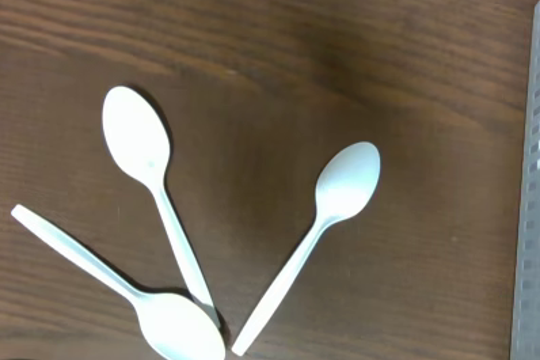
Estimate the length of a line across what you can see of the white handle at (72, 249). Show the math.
Real span ≈ 10.0 cm
Endpoints: (14, 207), (136, 297)
Span in pixels = √((136 - 14)² + (297 - 207)²) = 152 px
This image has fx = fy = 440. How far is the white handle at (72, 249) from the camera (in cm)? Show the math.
Depth = focal length × real span / span in pixels = 440 × 10.0 / 152 = 28.9 cm
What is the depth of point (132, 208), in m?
0.292
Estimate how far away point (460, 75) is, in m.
0.321
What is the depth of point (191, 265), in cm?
29.1
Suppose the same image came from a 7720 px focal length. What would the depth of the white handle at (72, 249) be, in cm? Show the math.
Depth = focal length × real span / span in pixels = 7720 × 10.0 / 152 = 507.9 cm
